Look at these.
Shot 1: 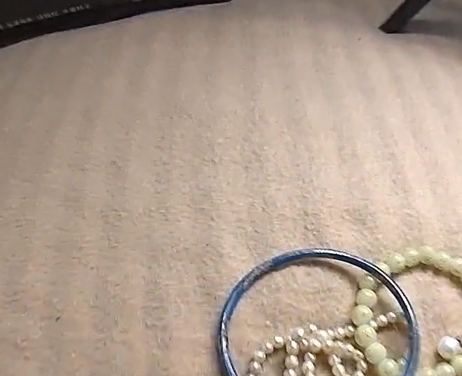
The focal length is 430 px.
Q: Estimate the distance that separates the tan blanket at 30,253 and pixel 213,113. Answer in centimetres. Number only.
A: 10.7
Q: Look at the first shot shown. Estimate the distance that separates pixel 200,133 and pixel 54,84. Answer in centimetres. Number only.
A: 10.1
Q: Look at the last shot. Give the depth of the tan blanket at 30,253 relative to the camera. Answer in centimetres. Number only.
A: 16.6
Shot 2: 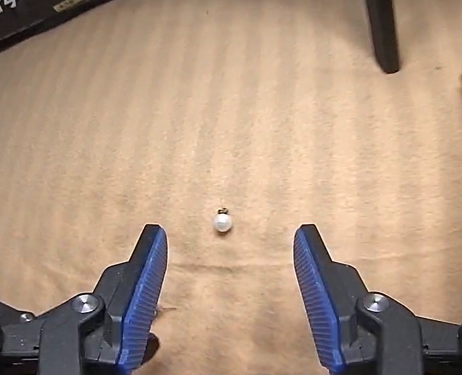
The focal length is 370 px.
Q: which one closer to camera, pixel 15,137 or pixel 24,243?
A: pixel 24,243
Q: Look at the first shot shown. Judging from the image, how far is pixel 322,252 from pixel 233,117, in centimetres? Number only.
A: 8.5
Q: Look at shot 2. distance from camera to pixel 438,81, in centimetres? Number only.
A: 16.7
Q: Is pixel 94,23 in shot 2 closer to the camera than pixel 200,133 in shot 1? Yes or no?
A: No
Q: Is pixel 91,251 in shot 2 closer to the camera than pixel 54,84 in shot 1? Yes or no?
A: Yes
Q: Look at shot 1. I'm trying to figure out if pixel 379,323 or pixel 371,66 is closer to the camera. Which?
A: pixel 379,323
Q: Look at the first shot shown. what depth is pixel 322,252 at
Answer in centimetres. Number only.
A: 16.1
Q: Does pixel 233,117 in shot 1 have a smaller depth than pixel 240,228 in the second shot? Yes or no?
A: No
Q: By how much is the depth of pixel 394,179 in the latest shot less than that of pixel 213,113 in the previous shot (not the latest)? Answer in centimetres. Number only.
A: 5.3
